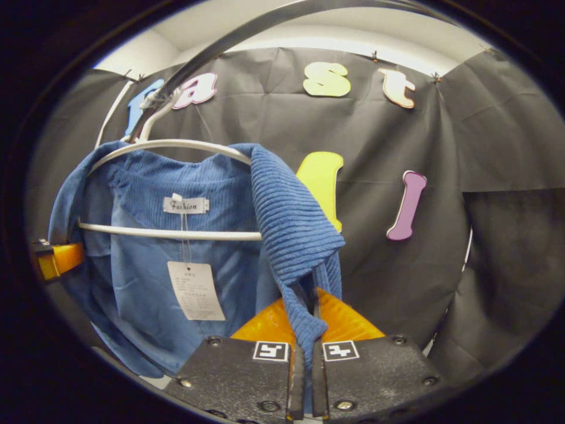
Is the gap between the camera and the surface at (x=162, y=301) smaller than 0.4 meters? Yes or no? yes
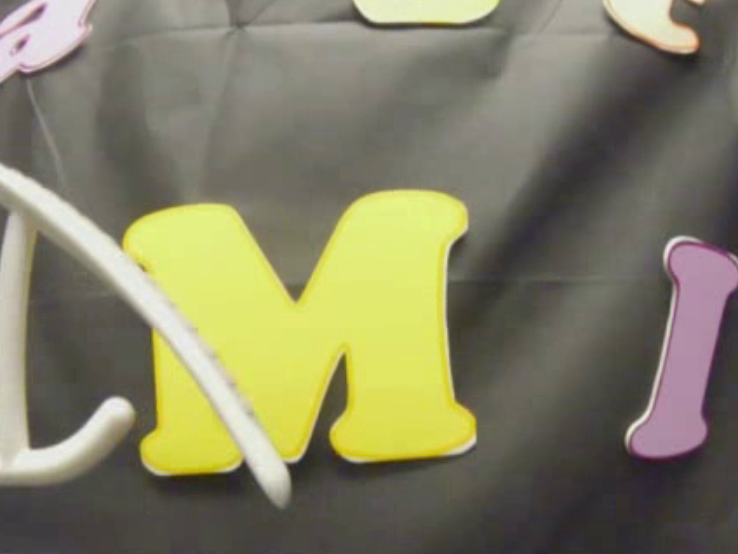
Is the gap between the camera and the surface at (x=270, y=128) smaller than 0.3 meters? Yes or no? no
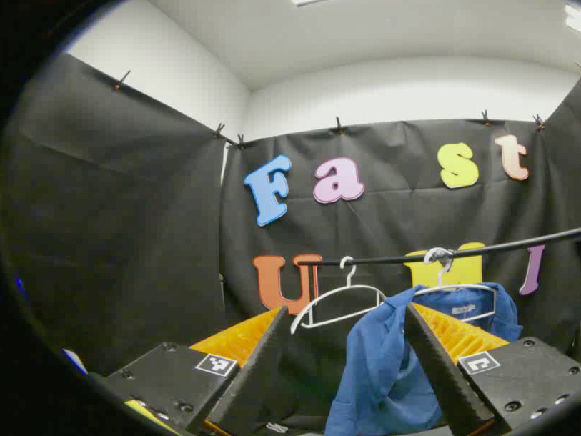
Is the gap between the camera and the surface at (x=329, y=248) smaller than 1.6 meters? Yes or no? yes
